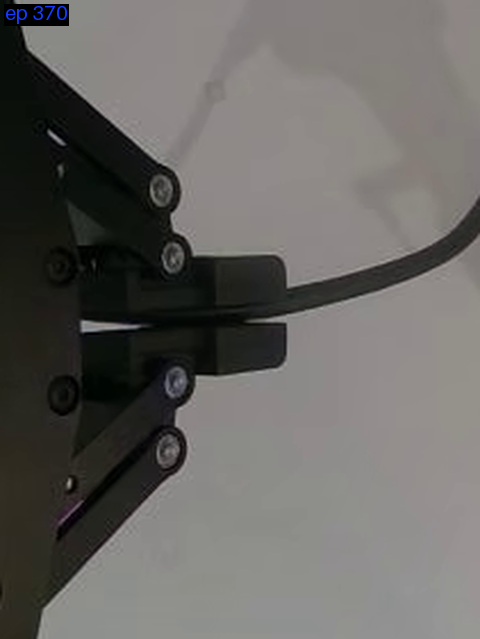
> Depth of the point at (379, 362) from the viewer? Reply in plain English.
It's 13.9 inches away.
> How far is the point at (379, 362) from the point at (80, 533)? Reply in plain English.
It's about 8.9 inches.
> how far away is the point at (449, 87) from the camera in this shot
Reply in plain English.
Roughly 17.2 inches.
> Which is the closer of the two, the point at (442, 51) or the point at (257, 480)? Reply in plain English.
the point at (257, 480)
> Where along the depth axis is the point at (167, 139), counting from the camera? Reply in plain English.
That's 13.5 inches.
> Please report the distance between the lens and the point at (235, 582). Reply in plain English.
Approximately 11.6 inches.
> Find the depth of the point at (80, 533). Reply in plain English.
It's about 5.6 inches away.
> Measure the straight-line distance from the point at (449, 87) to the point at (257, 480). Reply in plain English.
Somewhere around 9.2 inches.
